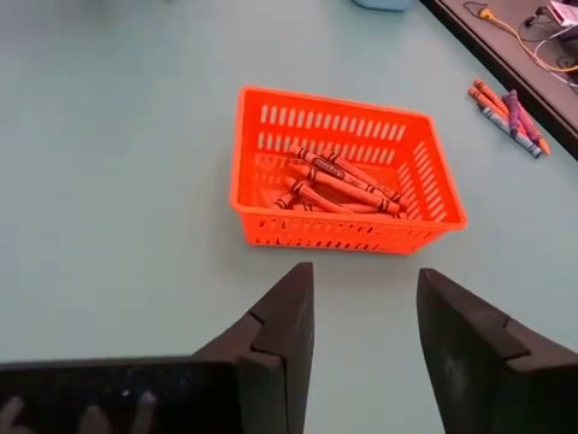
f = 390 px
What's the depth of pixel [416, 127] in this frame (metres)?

0.303 m

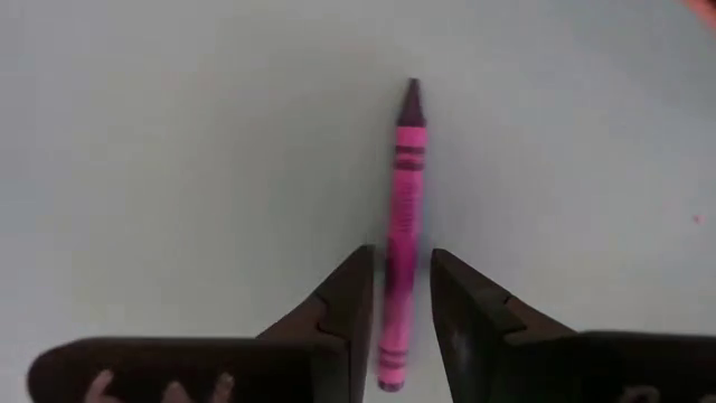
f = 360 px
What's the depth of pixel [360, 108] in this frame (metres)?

0.098 m

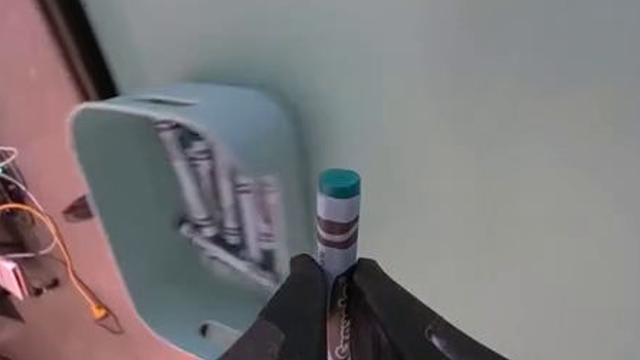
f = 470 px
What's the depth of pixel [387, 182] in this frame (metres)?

0.215 m

